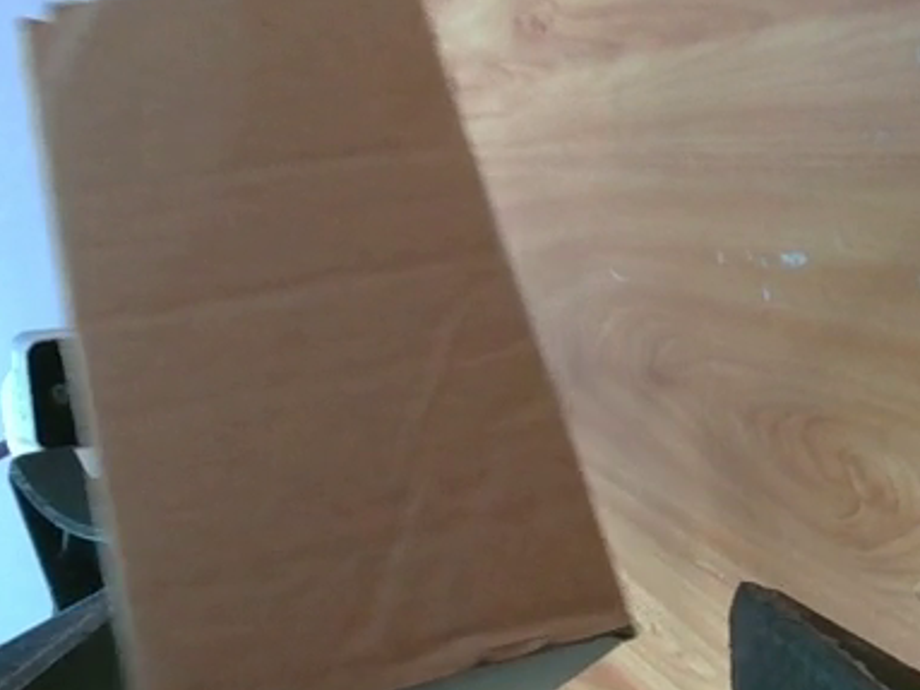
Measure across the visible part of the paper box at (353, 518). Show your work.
Physical size ≈ 5.0 cm
Endpoints: (108, 564), (581, 477)
Size in the image = √((581 − 108)² + (564 − 477)²) = 481 px
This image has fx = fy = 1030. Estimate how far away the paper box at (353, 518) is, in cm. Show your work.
Depth = focal length × physical size / size in the image = 1030 × 5.0 / 481 = 10.7 cm
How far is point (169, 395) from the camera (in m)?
0.109
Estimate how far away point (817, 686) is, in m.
0.113
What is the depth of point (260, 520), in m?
0.106
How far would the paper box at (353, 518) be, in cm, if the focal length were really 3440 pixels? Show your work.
Depth = focal length × physical size / size in the image = 3440 × 5.0 / 481 = 35.8 cm
